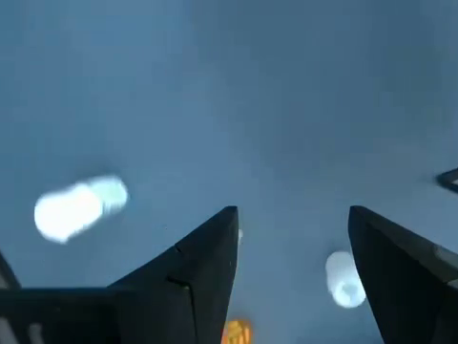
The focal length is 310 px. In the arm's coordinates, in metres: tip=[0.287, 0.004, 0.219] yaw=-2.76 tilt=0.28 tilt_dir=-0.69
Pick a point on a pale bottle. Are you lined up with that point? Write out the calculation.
Pale bottle: pixel (77, 207)
Where the gripper would land: (312, 164)
Error right in the image ≈ -0.208 m
Error up in the image ≈ -0.034 m
Image right, in the arm's axes = (cos(yaw), sin(yaw)) = (cos(-2.76), sin(-2.76)) = (-0.928, -0.372)
Image up, in the arm's axes = (-sin(yaw), cos(yaw)) = (0.372, -0.928)
Move = error right · image right + error up · image up = -0.208 · (-0.928, -0.372) + (-0.034) · (0.372, -0.928) = (0.180, 0.109) m
Target = tip + move = (0.287, 0.004) + (0.180, 0.109) = (0.467, 0.113) m
Length of the move = √(0.180² + 0.109²) = 0.210 m
Lined up (within 0.02 m)? 0.210 ≥ 0.02, so no
